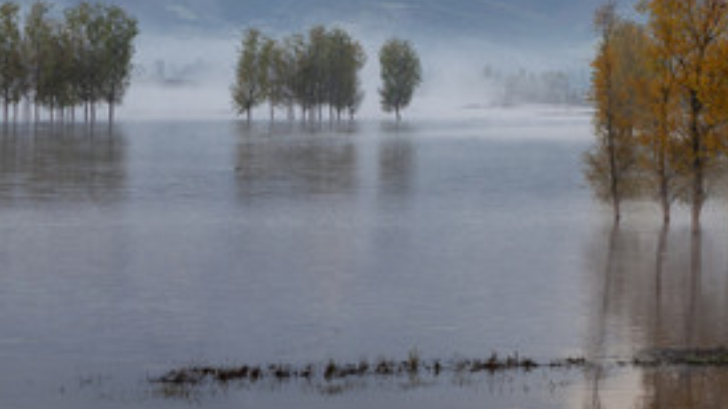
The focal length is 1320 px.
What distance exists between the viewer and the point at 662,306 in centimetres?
4679

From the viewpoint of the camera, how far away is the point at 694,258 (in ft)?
204

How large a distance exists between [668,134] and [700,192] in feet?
12.7

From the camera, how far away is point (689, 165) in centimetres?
7474

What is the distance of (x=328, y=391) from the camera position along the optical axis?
32040 millimetres

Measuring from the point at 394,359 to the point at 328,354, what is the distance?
218 cm

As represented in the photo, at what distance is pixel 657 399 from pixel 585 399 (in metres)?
1.66

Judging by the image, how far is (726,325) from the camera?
1672 inches

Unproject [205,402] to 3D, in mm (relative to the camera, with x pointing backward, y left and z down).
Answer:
(-30735, 3513, 4455)

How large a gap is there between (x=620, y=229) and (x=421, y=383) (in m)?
46.6

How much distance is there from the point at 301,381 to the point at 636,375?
844 cm

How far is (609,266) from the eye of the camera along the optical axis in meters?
59.2

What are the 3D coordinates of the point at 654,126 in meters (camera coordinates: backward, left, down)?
(-75.24, -16.90, -4.53)

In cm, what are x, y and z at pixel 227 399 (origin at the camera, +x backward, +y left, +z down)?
(-3104, 307, 445)

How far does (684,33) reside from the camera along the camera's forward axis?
7073cm

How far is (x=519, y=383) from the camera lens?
3261 cm

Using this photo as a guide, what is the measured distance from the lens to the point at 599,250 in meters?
65.9
